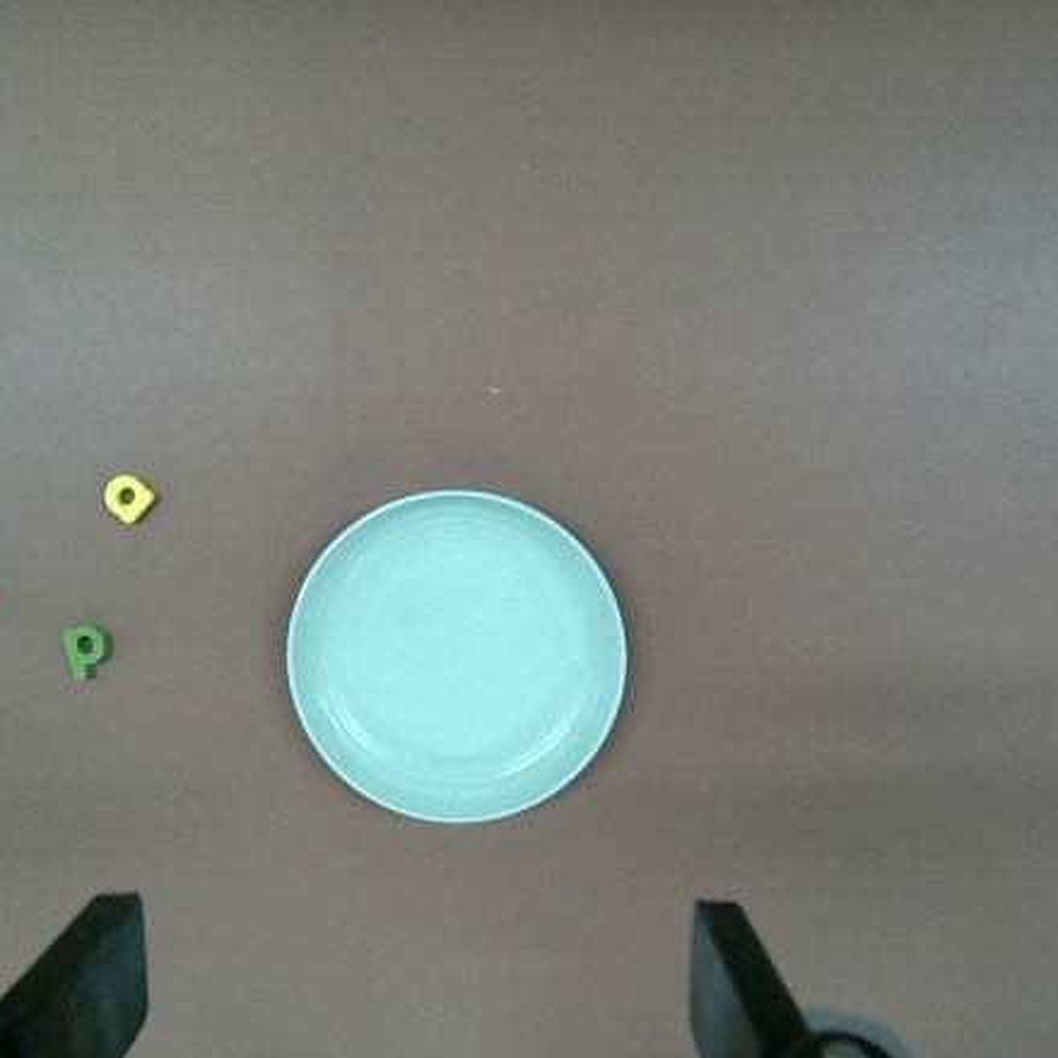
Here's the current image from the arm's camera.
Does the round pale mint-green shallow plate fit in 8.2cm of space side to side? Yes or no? No
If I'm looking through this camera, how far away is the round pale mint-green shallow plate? About 56.5cm
